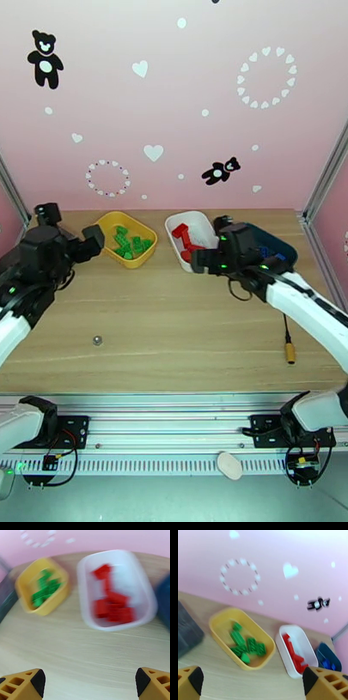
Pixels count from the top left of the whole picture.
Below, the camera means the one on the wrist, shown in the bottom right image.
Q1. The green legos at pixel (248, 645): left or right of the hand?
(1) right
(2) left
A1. 2

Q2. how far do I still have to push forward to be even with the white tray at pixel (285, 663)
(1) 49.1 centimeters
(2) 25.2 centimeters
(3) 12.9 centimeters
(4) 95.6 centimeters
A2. 2

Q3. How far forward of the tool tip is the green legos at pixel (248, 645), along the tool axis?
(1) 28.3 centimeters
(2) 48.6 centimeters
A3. 1

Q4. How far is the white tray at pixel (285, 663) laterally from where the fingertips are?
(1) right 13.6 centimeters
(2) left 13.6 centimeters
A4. 1

